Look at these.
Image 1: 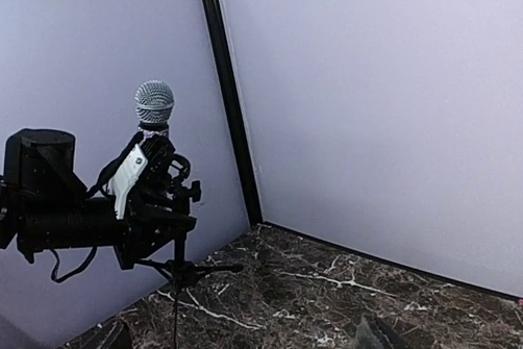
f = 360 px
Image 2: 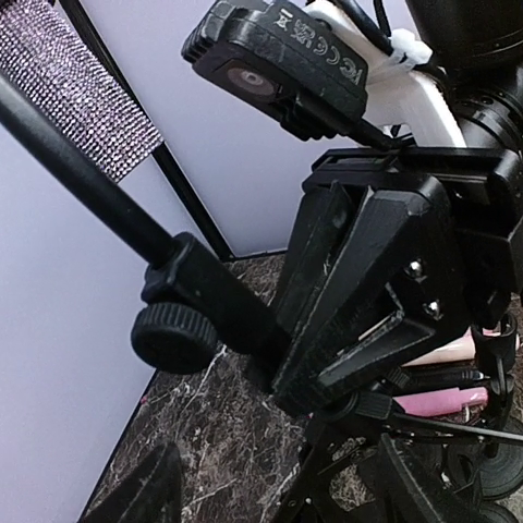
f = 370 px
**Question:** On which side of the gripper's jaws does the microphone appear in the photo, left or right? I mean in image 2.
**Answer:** left

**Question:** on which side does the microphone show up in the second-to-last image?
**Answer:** left

